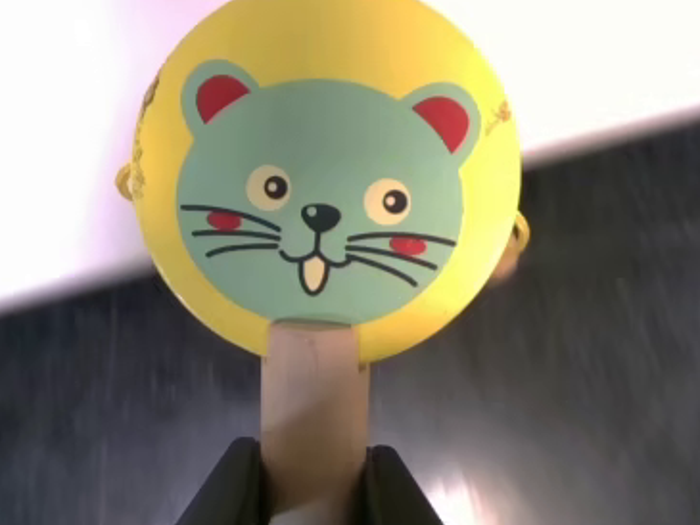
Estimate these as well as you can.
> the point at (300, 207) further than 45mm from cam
yes
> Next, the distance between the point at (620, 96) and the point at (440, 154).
approx 130mm
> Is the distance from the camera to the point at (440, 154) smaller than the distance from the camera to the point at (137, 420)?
yes
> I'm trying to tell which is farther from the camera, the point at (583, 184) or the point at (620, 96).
The point at (583, 184) sits farther back.
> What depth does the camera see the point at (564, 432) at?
I'd estimate 236mm.
